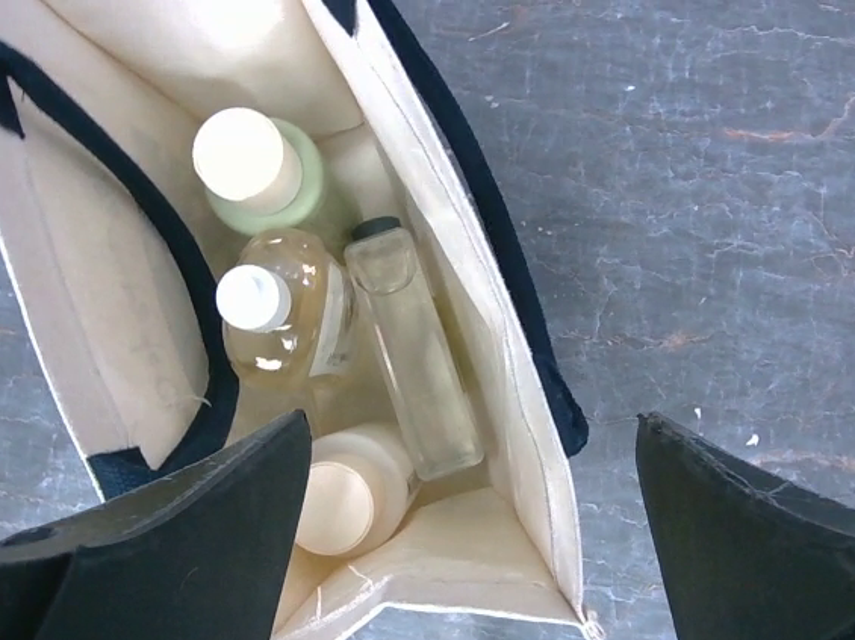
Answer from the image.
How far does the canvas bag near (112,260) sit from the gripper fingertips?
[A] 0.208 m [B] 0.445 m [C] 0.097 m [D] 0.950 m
A
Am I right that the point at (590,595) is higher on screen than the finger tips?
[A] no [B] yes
A
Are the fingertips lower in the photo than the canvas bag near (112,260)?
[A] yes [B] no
A
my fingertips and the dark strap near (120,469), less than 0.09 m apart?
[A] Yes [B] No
B
